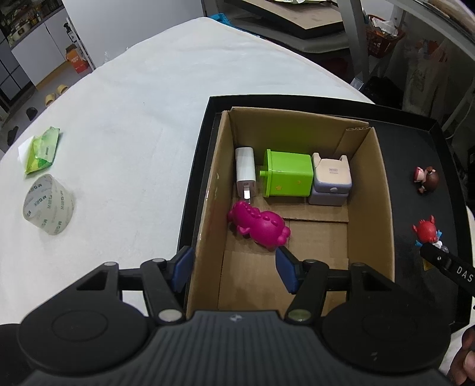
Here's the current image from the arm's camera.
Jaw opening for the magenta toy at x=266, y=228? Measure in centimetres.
3.1
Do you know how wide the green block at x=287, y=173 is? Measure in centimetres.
5.7
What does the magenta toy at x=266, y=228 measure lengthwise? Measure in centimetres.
6.5
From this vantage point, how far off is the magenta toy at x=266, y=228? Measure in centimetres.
21.7
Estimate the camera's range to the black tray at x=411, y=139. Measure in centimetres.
28.3
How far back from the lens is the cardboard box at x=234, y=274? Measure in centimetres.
22.9
